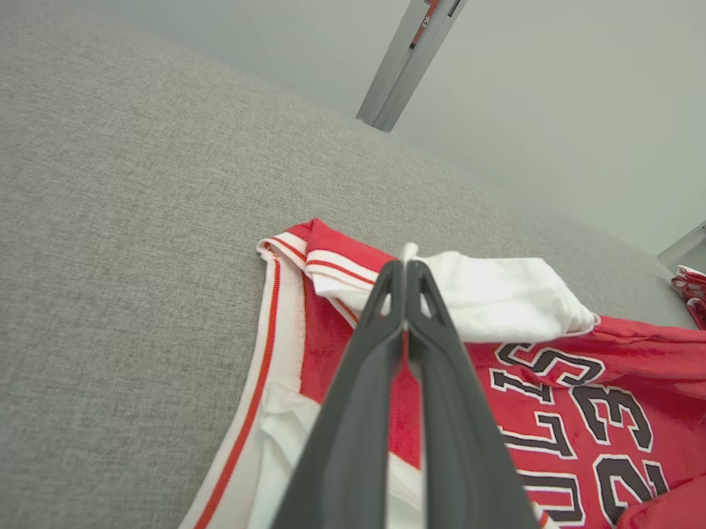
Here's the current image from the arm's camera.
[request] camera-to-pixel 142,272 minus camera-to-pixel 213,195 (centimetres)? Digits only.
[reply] -4.4
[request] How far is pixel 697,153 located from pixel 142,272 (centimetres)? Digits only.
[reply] 111.1
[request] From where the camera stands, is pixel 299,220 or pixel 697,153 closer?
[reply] pixel 299,220
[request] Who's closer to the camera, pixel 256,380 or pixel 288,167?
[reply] pixel 256,380
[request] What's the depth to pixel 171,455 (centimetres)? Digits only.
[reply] 13.6
